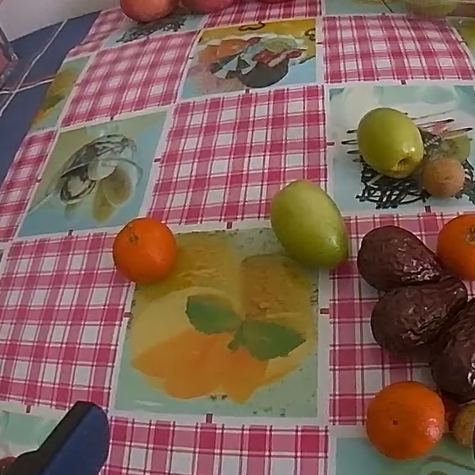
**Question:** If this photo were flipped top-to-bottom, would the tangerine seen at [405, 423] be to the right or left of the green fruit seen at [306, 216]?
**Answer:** Right

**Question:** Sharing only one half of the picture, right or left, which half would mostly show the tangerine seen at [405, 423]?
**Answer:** Right

